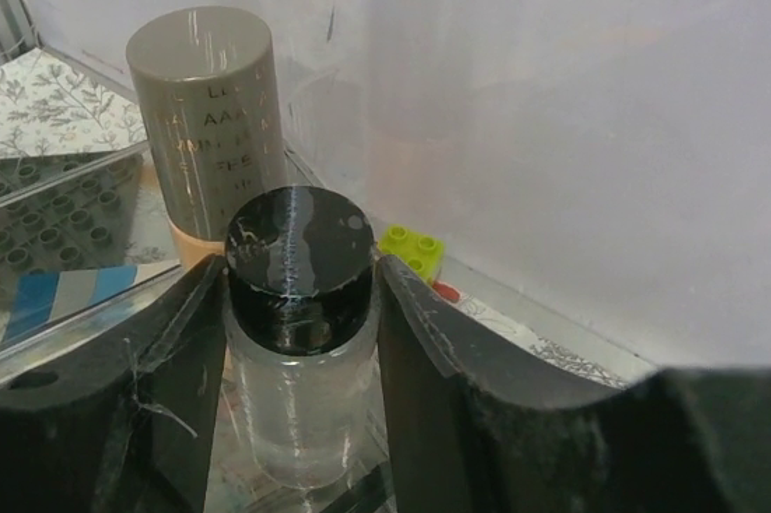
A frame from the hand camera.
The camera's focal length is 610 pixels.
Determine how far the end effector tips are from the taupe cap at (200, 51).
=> Roughly 5.8 cm.
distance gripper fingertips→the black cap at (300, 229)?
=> Roughly 3.0 cm.
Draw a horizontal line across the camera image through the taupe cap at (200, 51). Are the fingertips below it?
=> Yes.
